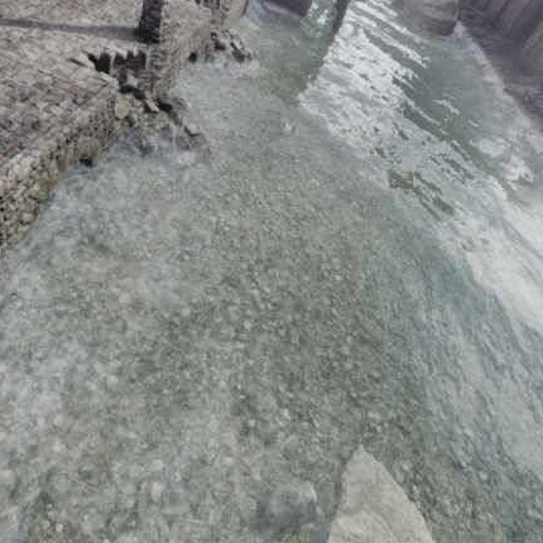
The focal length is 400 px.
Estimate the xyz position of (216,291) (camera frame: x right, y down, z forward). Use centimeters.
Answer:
(-124, 41, 926)

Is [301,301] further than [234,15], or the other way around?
[234,15]

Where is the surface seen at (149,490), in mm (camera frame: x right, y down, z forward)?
(-1851, 3301, 6490)

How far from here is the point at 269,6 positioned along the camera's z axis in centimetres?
2394

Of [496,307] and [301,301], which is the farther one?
[496,307]

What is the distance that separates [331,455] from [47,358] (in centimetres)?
540

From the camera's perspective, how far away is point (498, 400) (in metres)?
10.4

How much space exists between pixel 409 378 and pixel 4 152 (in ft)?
31.9

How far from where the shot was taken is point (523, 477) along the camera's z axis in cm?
926

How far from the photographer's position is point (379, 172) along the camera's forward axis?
1600 cm

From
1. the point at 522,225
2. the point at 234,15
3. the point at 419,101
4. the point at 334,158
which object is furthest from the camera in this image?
the point at 419,101

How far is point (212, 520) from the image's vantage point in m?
6.56

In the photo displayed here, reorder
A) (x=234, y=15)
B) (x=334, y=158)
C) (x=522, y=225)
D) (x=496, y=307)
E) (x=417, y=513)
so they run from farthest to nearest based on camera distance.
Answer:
(x=234, y=15)
(x=522, y=225)
(x=334, y=158)
(x=496, y=307)
(x=417, y=513)

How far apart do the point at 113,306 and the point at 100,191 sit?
10.4 ft

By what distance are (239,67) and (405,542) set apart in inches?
648

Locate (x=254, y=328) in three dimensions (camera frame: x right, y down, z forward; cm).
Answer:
(-37, 123, 905)

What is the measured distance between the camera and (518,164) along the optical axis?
2201 cm

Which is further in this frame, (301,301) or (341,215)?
(341,215)

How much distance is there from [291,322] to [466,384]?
4876mm

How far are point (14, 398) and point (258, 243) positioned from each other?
20.4 feet

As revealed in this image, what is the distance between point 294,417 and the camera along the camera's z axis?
26.8ft

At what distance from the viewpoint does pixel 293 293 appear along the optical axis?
10.2 metres

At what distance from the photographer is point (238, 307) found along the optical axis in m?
9.22
